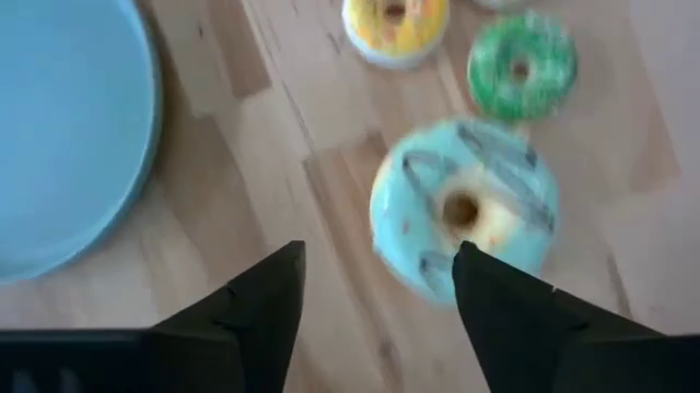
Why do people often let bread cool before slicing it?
Cooling lets the inside set, so the bread slices cleanly instead of turning gummy.

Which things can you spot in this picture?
Donuts, a plate and black gripper fingers

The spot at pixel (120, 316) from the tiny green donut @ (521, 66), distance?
Approximately 23.4 centimeters

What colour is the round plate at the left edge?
Light blue

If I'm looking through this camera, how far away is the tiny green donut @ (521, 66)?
Approximately 15.7 centimeters

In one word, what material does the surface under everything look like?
Wood

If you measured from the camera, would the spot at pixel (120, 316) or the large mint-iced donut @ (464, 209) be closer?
The large mint-iced donut @ (464, 209)

